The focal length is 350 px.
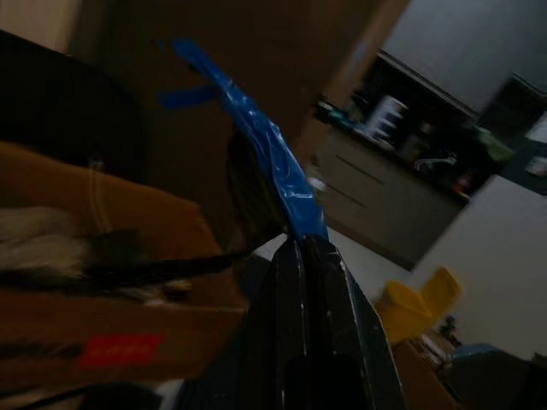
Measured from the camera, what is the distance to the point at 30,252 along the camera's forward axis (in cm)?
40.3

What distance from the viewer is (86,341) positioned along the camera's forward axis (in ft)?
1.358

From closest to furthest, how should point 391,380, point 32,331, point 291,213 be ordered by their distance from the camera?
1. point 391,380
2. point 291,213
3. point 32,331

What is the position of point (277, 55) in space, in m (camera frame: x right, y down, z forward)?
(0.001, -0.324, 0.761)

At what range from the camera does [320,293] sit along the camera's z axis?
0.247ft

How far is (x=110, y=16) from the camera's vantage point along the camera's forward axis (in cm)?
76.4

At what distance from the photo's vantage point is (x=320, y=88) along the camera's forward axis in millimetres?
776

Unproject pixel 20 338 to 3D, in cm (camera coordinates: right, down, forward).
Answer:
(-27.5, 14.4, 37.4)

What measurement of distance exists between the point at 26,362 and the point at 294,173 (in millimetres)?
443

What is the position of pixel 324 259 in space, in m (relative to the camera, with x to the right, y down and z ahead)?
(0.011, 0.013, 0.084)

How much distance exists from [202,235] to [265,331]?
0.625m

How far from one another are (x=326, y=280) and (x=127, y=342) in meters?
0.447

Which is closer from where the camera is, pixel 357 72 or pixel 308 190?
pixel 308 190

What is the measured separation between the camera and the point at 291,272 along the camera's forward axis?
3.30 inches

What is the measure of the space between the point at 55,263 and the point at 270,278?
416mm

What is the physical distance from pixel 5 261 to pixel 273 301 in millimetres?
426

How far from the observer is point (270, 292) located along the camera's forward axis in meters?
0.081

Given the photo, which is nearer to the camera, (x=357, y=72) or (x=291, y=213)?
(x=291, y=213)

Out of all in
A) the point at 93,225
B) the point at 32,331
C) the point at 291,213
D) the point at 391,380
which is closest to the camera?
the point at 391,380

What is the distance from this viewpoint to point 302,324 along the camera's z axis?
2.77 inches

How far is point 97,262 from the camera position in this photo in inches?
17.56

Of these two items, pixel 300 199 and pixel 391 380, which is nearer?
pixel 391 380
